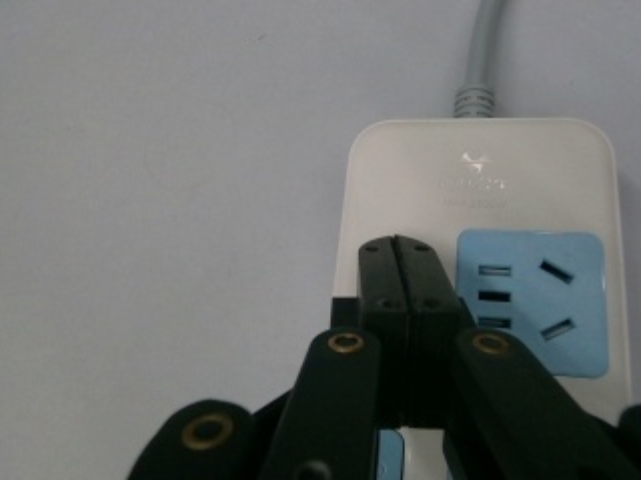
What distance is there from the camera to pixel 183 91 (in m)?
0.184

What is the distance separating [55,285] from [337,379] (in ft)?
0.499

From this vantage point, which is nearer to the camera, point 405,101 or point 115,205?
point 405,101

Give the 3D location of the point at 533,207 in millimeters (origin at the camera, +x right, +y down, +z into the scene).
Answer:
(54, -8, 106)

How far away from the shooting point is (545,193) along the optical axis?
0.350 ft

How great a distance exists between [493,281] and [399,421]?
4.5 cm

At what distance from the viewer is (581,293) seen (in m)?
0.098

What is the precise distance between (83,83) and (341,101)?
0.396 ft

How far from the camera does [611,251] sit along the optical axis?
0.325 ft

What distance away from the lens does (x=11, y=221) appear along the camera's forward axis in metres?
0.188

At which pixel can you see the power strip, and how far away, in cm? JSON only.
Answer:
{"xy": [485, 181], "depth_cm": 11.2}

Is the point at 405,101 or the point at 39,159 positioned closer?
the point at 405,101

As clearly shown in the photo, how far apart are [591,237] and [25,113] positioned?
231 millimetres

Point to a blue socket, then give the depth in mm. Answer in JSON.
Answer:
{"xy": [535, 301], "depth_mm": 100}

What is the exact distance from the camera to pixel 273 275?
0.494ft

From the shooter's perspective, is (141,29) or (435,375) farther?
(141,29)

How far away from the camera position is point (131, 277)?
16.5cm

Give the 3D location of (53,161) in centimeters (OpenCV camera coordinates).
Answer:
(-11.3, -3.4, 19.2)

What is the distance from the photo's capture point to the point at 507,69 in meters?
0.150
